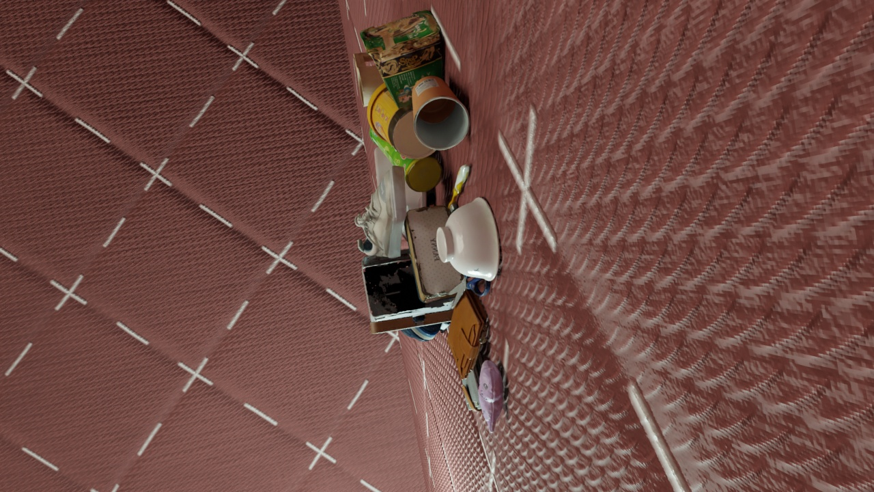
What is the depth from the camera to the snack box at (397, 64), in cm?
100.1
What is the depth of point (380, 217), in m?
1.091
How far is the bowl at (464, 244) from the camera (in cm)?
87.4
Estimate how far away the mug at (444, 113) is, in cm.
91.4
